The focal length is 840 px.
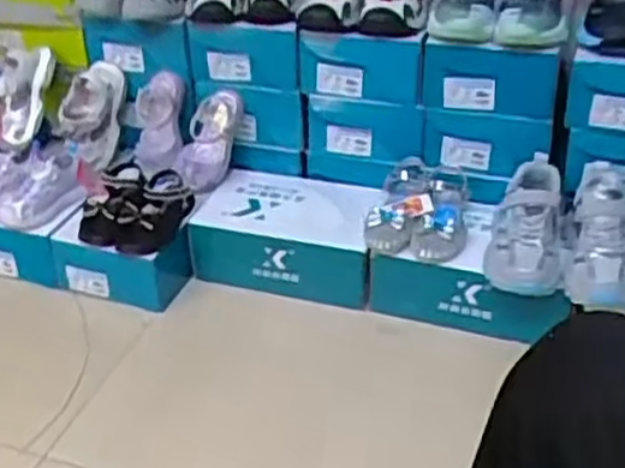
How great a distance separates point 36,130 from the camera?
160.3cm

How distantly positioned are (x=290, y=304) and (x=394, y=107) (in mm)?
388

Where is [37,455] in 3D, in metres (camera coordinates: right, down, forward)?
(-0.379, 0.306, 1.149)

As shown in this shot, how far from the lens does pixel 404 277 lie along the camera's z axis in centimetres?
135.4

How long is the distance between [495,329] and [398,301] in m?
0.165

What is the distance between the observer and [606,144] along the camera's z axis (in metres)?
1.265

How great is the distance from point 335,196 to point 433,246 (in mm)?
284

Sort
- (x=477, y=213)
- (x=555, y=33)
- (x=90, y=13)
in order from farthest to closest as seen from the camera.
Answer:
(x=90, y=13)
(x=477, y=213)
(x=555, y=33)

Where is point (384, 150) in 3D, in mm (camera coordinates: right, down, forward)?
(127, -149, 1499)

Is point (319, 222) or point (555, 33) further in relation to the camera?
point (319, 222)

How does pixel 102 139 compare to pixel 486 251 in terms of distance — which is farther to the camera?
pixel 102 139

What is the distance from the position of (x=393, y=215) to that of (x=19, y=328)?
0.669 metres

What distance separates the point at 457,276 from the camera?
1.314 m

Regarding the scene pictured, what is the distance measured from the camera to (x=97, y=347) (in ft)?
4.714

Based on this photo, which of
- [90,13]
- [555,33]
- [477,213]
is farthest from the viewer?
[90,13]

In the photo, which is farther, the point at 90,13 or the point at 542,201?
the point at 90,13

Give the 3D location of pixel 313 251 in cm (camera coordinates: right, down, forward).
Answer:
(0.1, 2.9, 139.3)

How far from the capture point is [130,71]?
1.609 metres

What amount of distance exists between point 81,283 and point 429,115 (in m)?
0.695

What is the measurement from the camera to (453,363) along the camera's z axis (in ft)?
4.426

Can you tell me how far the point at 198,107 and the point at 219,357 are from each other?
0.461 m

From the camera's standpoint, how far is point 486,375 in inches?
52.54

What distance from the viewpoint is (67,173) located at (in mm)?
1652
